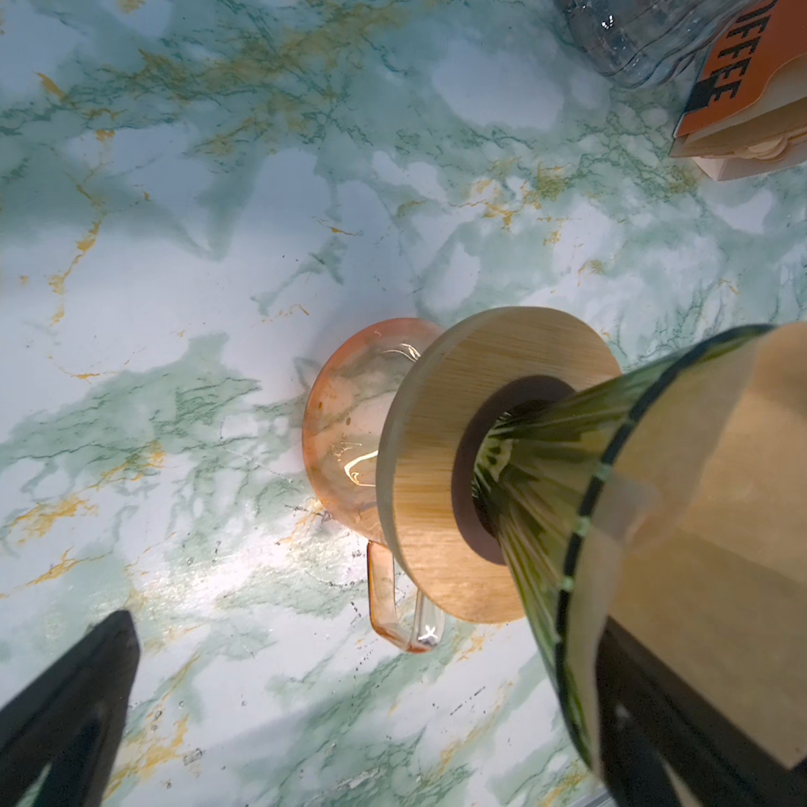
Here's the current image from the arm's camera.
Does nudging the filter located at (771, 532) toward the right edge of the picture mean closing in on the wooden collar located at (432, 448) sideways?
a: no
b: yes
-> a: no
If you sort the filter located at (771, 532) and the wooden collar located at (432, 448) by x ascending, which is at index 0, the wooden collar located at (432, 448) or the filter located at (771, 532)?
a: the filter
b: the wooden collar
-> b: the wooden collar
